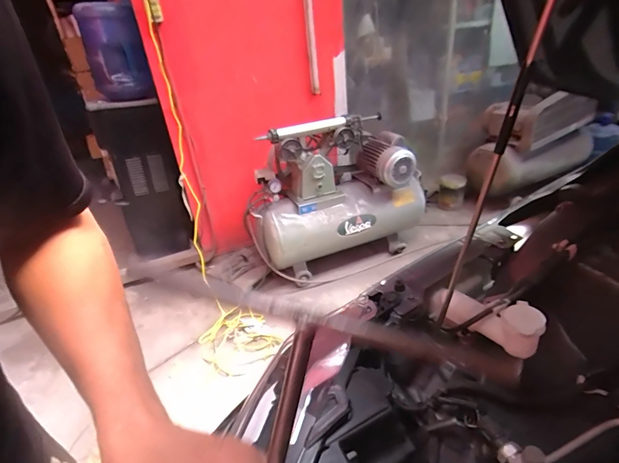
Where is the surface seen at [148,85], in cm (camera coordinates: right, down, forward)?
(-69.7, -63.2, 154.6)

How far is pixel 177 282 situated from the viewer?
1882 mm

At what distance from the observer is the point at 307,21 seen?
156.8 cm

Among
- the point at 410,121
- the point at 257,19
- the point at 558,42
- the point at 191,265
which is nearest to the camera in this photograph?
the point at 558,42

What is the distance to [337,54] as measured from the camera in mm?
1658

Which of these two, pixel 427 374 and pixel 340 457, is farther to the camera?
pixel 427 374

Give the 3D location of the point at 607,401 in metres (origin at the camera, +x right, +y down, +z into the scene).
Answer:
(0.405, 0.232, 0.486)

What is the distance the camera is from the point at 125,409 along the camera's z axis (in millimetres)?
244

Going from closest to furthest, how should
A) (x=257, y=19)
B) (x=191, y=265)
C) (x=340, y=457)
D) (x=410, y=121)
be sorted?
1. (x=340, y=457)
2. (x=257, y=19)
3. (x=191, y=265)
4. (x=410, y=121)

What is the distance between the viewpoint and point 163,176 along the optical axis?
1.719 m

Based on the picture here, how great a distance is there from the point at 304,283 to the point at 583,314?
4.407 feet

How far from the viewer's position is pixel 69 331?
0.909 ft

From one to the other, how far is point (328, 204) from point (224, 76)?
2.461ft

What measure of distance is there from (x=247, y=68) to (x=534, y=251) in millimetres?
1473

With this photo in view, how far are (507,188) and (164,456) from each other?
82.39 inches

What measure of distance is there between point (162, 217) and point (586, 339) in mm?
1836

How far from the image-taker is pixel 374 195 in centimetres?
168.9

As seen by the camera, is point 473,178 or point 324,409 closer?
point 324,409

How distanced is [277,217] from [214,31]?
33.59 inches

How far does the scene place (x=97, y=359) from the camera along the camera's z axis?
0.871 feet

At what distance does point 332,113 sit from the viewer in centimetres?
176.0

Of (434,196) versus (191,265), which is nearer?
(191,265)

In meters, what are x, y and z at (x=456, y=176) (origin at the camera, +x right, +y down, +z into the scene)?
(0.861, -0.323, 2.094)
